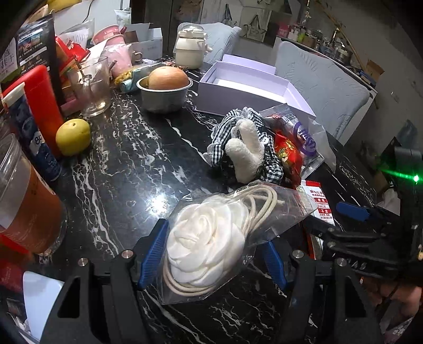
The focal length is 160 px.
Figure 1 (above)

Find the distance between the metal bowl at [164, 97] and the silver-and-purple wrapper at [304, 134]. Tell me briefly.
Just about 0.214 m.
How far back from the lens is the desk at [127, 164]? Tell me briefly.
0.186 m or so.
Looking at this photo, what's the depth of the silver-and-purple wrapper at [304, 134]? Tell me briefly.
Its depth is about 0.195 m.
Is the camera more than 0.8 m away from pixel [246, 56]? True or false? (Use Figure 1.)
true
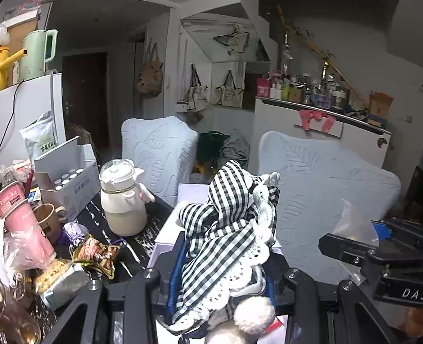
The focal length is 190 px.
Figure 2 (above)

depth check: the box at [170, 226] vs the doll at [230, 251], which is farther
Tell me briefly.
The box, it's more distant.
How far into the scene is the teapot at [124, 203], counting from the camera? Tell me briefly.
Somewhere near 0.342 m.
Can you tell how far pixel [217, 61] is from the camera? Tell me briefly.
Pixel [217, 61] sits about 2.033 m away.
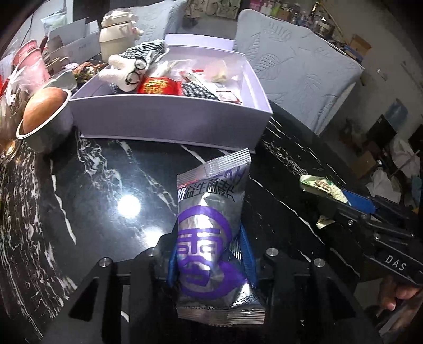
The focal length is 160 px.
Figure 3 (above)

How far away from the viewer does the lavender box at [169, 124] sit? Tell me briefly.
0.149 m or so.
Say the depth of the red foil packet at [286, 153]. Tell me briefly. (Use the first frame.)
Approximately 0.189 m.
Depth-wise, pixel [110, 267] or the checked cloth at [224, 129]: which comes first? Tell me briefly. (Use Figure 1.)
Pixel [110, 267] sits closer.
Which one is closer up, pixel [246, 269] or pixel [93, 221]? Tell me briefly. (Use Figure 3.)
That's pixel [246, 269].
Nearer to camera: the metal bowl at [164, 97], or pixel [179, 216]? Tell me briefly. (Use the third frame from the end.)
The closer one is pixel [179, 216].
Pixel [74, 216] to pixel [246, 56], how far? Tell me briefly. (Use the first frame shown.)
About 2.525 m, straight-line.
